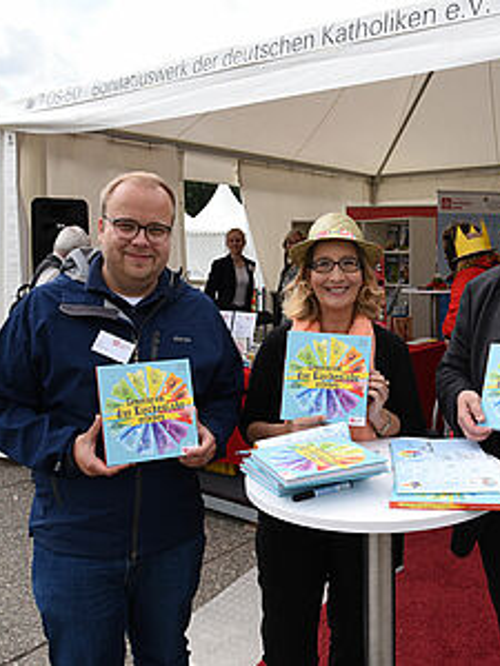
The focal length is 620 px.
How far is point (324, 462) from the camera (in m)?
1.520
